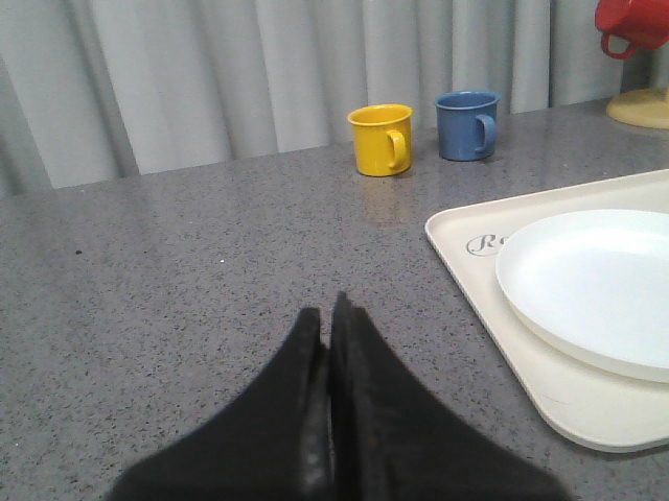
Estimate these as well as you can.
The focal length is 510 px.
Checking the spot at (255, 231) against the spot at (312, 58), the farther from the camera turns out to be the spot at (312, 58).
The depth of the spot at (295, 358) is 3.7 inches.
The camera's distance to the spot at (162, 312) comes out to 16.5 inches.
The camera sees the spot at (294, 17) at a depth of 25.9 inches.
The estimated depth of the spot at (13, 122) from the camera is 27.4 inches.
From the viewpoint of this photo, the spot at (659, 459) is 9.9 inches away.
